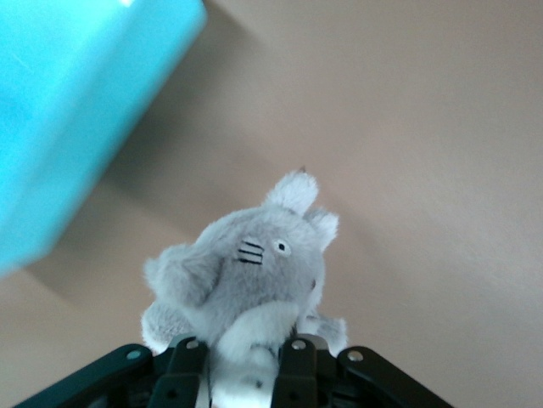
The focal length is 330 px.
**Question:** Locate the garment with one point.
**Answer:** I can't tell, because I don't see any garment.

**Question:** At which pixel can you see a small grey-and-white plush animal toy, and how far away, in centimeters?
**Answer:** 245,289, 13 centimetres

**Question:** How far into the scene is point 495,72, counting from the camera? A rough figure will do. Use a full sentence.
**Answer:** The distance from the camera to point 495,72 is 26 centimetres.

**Question:** Tell me which of point 164,382 and point 516,100 is more distant from the lens. Use a full sentence.
**Answer:** Checking point 164,382 against point 516,100, the farther from the camera turns out to be point 516,100.

